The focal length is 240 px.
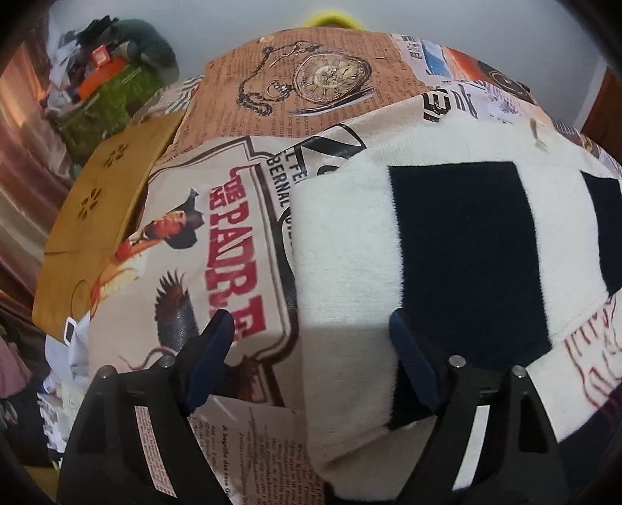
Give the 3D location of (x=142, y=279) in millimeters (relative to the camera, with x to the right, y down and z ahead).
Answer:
(-134, 23, 154)

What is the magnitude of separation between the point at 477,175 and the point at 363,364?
0.475 feet

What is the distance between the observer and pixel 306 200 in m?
0.151

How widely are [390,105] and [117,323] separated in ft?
1.033

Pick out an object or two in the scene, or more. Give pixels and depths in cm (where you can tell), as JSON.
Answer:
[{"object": "tan wooden board", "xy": [97, 205]}, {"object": "printed tablecloth", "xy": [218, 241], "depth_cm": 18.1}, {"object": "sweater", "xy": [459, 248], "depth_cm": 11.5}]

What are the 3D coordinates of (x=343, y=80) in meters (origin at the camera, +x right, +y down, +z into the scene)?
(0.050, -0.268, 0.303)

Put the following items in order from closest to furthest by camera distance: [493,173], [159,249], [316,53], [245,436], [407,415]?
[407,415]
[245,436]
[493,173]
[159,249]
[316,53]

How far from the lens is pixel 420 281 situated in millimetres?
113

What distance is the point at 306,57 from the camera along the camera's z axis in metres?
0.324

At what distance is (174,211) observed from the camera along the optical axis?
19.6 cm

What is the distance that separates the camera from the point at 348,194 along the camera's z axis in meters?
0.145

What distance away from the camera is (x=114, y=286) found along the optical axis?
5.90 inches

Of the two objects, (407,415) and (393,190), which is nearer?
(407,415)

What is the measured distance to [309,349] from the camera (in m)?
0.109

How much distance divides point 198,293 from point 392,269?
4.97 inches

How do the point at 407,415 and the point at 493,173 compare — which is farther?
the point at 493,173

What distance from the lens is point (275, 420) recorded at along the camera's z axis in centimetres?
10.9

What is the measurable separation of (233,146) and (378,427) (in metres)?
0.310
